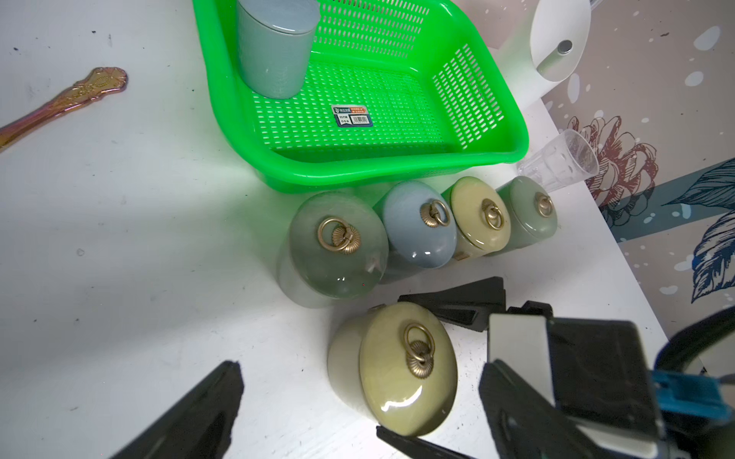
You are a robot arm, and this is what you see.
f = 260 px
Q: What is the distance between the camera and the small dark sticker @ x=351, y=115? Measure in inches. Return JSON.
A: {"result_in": 14}
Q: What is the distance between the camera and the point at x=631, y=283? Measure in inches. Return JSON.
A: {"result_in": 20}
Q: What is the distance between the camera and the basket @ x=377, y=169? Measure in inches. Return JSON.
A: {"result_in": 8}
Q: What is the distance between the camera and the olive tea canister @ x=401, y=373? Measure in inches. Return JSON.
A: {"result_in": 7}
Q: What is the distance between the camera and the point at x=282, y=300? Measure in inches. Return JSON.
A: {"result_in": 10}
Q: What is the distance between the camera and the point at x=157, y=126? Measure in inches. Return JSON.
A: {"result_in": 10}
